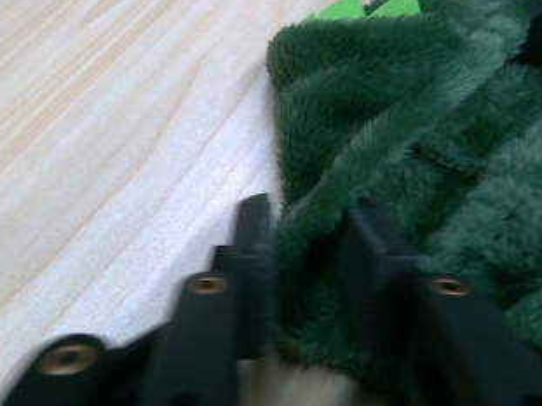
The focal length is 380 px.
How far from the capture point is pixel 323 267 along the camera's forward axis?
0.09 m

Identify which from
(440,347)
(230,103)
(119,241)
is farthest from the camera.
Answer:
(230,103)

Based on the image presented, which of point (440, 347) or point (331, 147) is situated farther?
point (331, 147)

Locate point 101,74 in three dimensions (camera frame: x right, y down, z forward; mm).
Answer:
(-61, -47, 136)

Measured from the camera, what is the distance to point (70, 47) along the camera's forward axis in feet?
0.46

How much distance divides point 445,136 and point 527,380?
2.85 inches

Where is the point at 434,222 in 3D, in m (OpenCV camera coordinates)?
(0.042, 0.005, 0.096)

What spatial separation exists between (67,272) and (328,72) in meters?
0.09

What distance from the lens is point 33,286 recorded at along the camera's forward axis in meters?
0.11

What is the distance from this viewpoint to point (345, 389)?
0.09 meters

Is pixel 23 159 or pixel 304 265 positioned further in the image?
pixel 23 159

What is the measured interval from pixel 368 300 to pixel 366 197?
0.100 feet

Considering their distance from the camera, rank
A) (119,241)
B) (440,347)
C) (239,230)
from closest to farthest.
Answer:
(440,347) < (239,230) < (119,241)

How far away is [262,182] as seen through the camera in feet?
0.40

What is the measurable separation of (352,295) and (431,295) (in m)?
0.02

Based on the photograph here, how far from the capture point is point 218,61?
14.2 cm

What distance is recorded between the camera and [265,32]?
14.9 centimetres

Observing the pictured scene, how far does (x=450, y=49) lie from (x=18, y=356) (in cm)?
13.3

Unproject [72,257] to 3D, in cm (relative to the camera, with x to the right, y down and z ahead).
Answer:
(-5.8, 1.6, 11.0)

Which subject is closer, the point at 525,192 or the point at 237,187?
the point at 525,192

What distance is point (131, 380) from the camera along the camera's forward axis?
0.06m

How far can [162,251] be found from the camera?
11.2 centimetres

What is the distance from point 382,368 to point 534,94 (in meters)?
0.09
